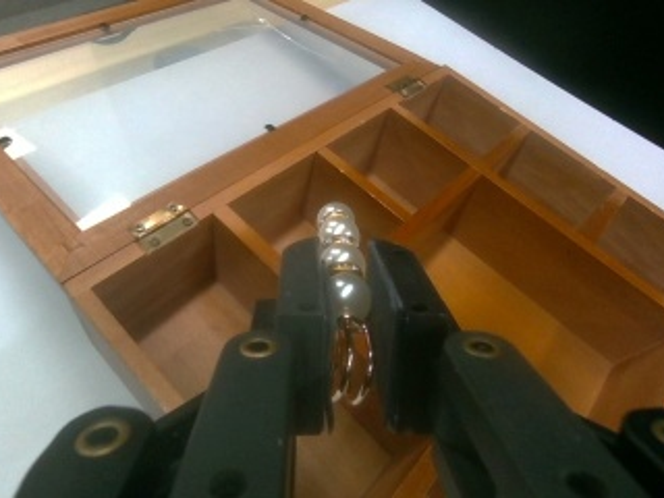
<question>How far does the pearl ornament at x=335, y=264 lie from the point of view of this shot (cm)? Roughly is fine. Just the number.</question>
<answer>10</answer>
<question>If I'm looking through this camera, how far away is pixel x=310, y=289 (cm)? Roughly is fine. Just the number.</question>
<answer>9</answer>
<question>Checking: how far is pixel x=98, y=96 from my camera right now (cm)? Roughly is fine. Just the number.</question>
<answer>27</answer>
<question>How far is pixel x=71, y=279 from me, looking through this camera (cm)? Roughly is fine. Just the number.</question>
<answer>15</answer>
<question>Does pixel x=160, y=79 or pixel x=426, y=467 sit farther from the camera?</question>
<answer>pixel x=160, y=79</answer>
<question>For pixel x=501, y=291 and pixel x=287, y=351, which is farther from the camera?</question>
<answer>pixel x=501, y=291</answer>
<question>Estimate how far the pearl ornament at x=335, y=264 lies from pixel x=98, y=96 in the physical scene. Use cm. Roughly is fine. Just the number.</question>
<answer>25</answer>
